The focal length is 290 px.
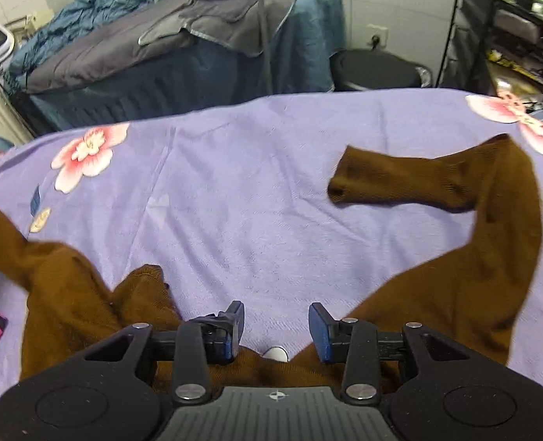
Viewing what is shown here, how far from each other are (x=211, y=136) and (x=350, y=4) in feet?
3.333

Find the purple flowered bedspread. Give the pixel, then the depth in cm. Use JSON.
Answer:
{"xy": [270, 183], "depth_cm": 27.8}

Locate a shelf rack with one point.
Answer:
[532,39]

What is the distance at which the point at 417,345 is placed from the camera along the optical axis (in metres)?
0.071

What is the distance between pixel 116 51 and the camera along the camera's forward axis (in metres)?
0.670

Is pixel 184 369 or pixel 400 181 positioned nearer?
pixel 184 369

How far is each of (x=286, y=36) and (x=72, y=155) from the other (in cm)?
54.0

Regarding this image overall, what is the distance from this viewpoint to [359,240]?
0.224 metres

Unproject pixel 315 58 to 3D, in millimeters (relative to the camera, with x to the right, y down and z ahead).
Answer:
(111, -425, 671)

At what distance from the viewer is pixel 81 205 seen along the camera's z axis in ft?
1.091

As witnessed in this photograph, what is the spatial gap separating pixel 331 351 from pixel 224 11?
69.7cm

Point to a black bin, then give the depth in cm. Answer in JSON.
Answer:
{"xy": [376, 68], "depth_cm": 79.9}

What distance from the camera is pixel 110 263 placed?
27.3 centimetres

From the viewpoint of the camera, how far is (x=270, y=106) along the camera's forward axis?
337mm

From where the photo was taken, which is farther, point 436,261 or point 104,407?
point 436,261

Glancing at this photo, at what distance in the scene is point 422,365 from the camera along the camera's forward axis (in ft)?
0.197

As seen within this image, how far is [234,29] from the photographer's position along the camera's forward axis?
1.801 ft

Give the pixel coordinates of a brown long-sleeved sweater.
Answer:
[474, 277]

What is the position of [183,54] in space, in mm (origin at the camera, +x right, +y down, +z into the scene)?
(-212, -407, 606)

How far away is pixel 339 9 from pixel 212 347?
994 mm

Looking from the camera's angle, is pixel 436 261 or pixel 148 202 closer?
pixel 436 261
